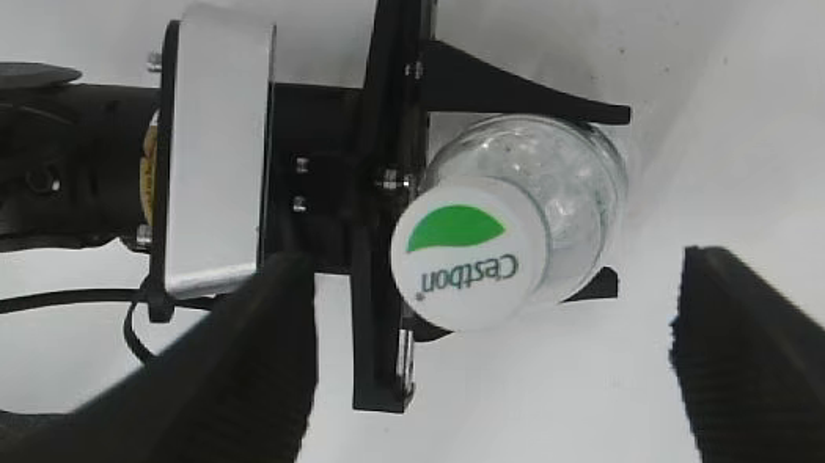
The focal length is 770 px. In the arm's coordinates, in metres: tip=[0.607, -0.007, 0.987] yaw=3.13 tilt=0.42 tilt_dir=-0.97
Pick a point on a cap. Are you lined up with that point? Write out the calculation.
Cap: pixel (469, 255)
Where the gripper would land: (537, 259)
Error right in the picture ≈ -0.013 m
Error up in the picture ≈ 0.001 m
Picture right, in the arm's axes = (cos(yaw), sin(yaw)) = (cos(3.13), sin(3.13)) = (-1.000, 0.012)
Picture up, in the arm's axes = (-sin(yaw), cos(yaw)) = (-0.012, -1.000)
Move = error right · picture right + error up · picture up = -0.013 · (-1.000, 0.012) + 0.001 · (-0.012, -1.000) = (0.013, -0.001) m
Target = tip + move = (0.607, -0.007) + (0.013, -0.001) = (0.620, -0.008) m
Distance to move = √(0.013² + (-0.001)²) = 0.013 m
Lined up (within 0.02 m)? 0.013 < 0.02, so yes
